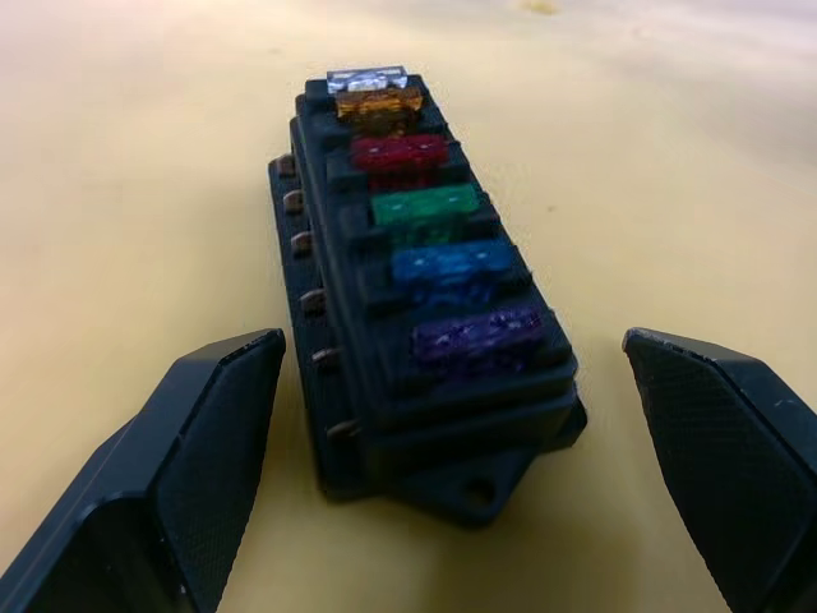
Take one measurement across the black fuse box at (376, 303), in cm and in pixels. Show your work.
Physical size ≈ 5.0 cm
Edge pixels: (291, 318), (531, 276)
Apparent size = √((531 - 291)² + (318 - 276)²) = 244 px
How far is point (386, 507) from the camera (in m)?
0.093
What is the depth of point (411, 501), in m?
0.090
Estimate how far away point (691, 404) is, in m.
0.080
